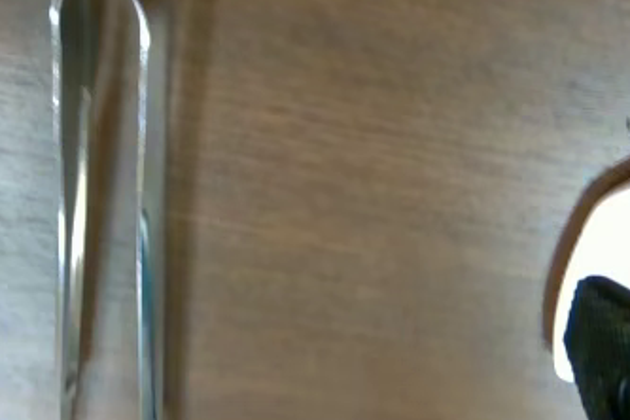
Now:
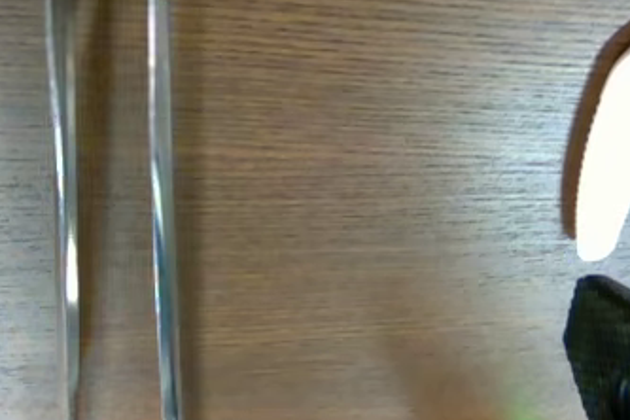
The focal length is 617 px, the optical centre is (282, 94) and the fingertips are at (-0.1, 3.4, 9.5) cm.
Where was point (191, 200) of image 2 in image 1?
[183, 257]
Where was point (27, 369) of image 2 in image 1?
[34, 371]
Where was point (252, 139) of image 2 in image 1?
[240, 215]
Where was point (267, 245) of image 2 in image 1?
[251, 307]
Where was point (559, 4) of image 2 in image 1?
[544, 139]
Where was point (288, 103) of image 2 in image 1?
[274, 190]
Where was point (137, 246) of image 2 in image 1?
[132, 288]
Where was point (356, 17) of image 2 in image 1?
[342, 126]
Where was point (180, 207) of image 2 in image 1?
[171, 261]
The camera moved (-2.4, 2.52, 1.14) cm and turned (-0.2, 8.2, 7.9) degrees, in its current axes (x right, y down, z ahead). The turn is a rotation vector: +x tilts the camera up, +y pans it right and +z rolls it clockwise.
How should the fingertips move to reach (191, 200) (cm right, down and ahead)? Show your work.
Match in image 1: (183, 257)
Lens distortion: small
Corrected for the turn = (183, 257) rotated by (0.2, -8.2, -7.9) degrees = (114, 278)
Parallax in y = 278 - 200 = 78 px
Pixels from centre = 278 - 94 = 184 px
Depth = (focal length * move down - pixels from centre * move ahead) / parallax = (617 * 2.52 - 184 * 1.14) / 78 = (1554.84 - 209.76) / 78 = 1345.08 / 78 = 17.2 cm
Right of the camera = (x - centre x) * depth / focal length = (191 - 282) * 17.2 / 617 = -2.5 cm
Down from the camera = (y - centre y) * depth / focal length = (200 - 94) * 17.2 / 617 = 3.0 cm
Offset = (right, down, depth) - fingertips = (-2.5, 3.0, 17.2) - (-0.1, 3.4, 9.5) = (-2.4, -0.4, 7.7) cm
If I closed now, would that point be between the fingertips? no
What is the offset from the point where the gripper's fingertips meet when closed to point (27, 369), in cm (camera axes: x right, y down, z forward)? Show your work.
Match in image 1: (34, 371)
Lens distortion: small
Corrected for the turn = (34, 371) rotated by (0.2, -8.2, -7.9) degrees = (-30, 427)
Parallax in y = 427 - 369 = 58 px
Pixels from centre = 427 - 94 = 333 px
Depth = (focal length * move down - pixels from centre * move ahead) / parallax = (617 * 2.52 - 333 * 1.14) / 58 = (1554.84 - 379.62) / 58 = 1175.22 / 58 = 20.3 cm
Right of the camera ≈ -8.5 cm
Down from the camera ≈ 9.1 cm
Offset = (right, down, depth) - fingertips = (-8.5, 9.1, 20.3) - (-0.1, 3.4, 9.5) = (-8.4, 5.7, 10.8) cm
If I closed now, would that point be between the fingertips? no
